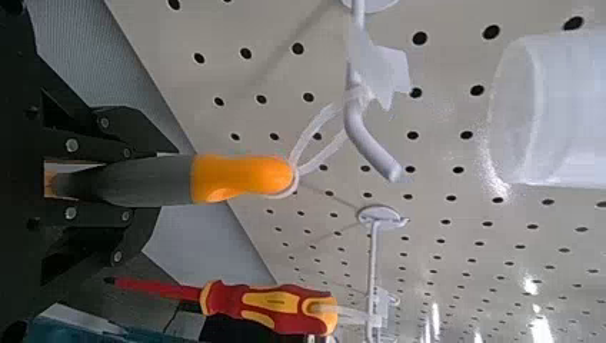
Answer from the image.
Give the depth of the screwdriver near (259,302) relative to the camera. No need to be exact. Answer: Looks like 8 inches.
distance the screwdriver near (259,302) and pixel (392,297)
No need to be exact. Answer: roughly 8 inches
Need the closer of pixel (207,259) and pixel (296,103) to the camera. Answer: Pixel (296,103) is nearer the lens.
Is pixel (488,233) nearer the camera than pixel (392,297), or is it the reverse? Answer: The nearer one is pixel (488,233).
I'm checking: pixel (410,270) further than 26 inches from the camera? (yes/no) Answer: no
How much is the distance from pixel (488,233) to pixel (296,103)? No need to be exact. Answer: The distance is about 7 inches.
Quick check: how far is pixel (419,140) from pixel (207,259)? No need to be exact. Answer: approx 15 inches
